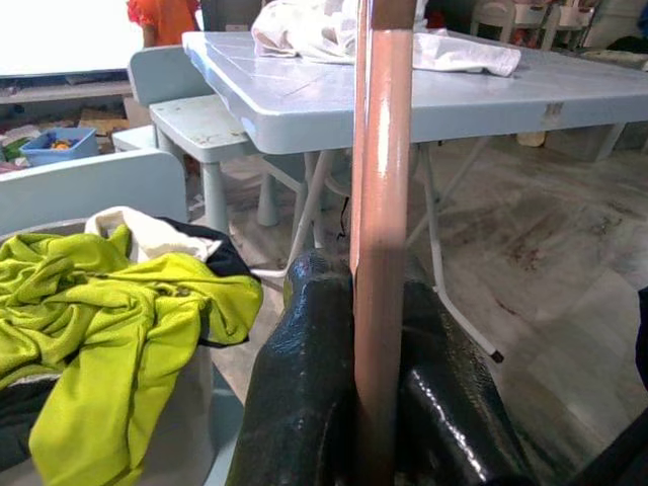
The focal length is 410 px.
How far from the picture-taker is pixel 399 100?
0.06 metres

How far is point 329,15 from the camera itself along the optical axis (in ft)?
2.19

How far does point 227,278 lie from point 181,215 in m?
0.29

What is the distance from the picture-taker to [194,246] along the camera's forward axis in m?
0.45

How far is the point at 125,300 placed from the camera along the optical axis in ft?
1.15

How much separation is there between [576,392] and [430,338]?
1.23 meters

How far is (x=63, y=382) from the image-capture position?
30.9cm

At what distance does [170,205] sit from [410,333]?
0.63m

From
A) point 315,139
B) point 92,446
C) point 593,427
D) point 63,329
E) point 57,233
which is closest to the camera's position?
point 92,446

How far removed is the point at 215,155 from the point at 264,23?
0.47 meters

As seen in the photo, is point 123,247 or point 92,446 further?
point 123,247

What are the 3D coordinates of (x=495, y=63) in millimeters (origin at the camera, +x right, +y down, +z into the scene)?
(277, -293, 664)

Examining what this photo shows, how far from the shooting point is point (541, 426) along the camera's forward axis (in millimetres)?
960

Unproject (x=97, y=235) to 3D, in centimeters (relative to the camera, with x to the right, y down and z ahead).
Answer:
(-27.0, -0.8, 48.1)

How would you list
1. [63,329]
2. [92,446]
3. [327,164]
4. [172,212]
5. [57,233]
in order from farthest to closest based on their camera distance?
[327,164] → [172,212] → [57,233] → [63,329] → [92,446]

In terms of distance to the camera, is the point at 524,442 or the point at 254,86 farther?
the point at 524,442

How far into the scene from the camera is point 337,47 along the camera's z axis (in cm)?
65.1

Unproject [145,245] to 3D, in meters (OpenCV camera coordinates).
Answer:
(-0.208, 0.004, 0.470)

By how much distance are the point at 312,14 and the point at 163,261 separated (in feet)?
1.63

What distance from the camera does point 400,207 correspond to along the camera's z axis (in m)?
0.06

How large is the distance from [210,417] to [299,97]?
442mm

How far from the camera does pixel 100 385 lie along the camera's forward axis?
1.002 feet

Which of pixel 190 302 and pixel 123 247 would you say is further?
pixel 123 247
